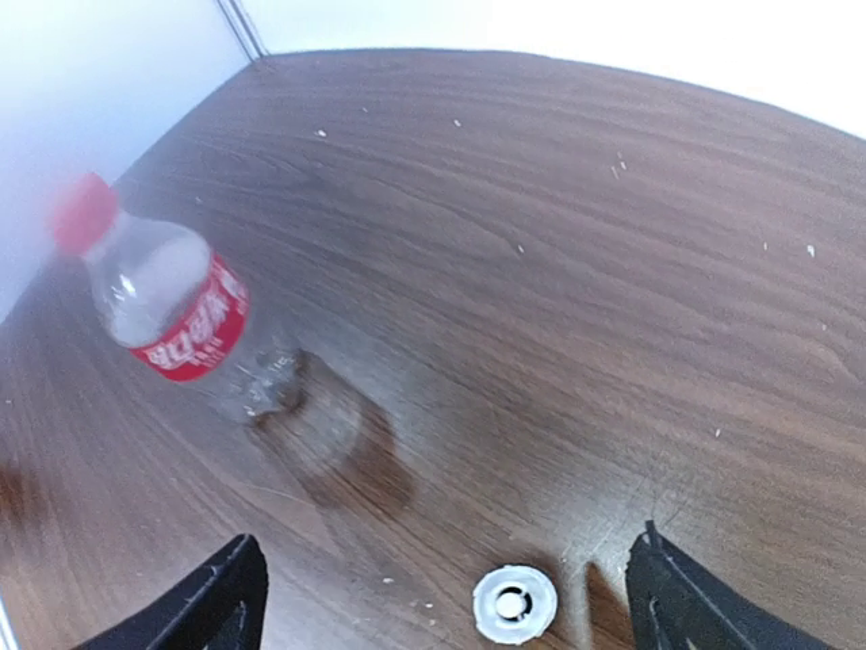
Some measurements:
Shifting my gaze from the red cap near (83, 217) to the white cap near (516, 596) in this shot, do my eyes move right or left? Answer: right
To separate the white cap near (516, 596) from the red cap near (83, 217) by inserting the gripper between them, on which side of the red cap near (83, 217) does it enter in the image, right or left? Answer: right
